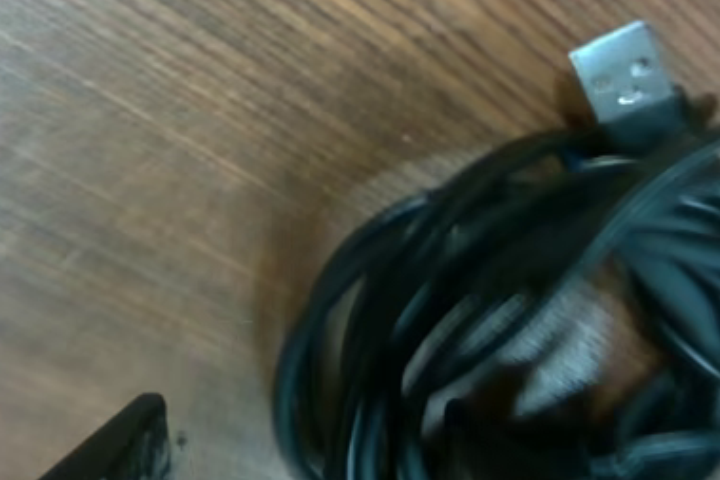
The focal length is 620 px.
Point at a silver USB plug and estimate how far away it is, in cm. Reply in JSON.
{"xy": [633, 74], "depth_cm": 11.7}
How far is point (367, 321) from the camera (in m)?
0.110
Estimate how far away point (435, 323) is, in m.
0.108
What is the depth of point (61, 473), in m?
0.067
